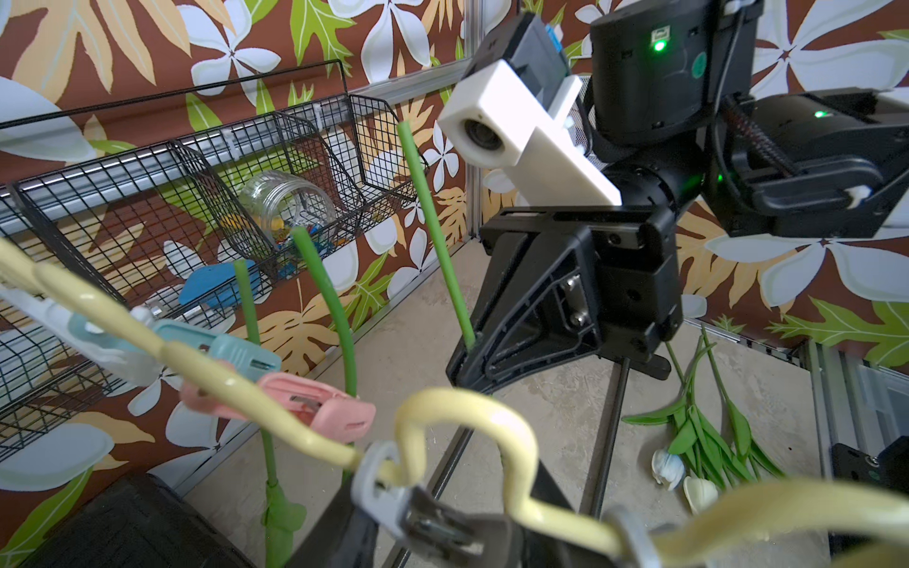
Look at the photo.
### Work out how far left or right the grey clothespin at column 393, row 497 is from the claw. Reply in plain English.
1.4 cm left, approximately.

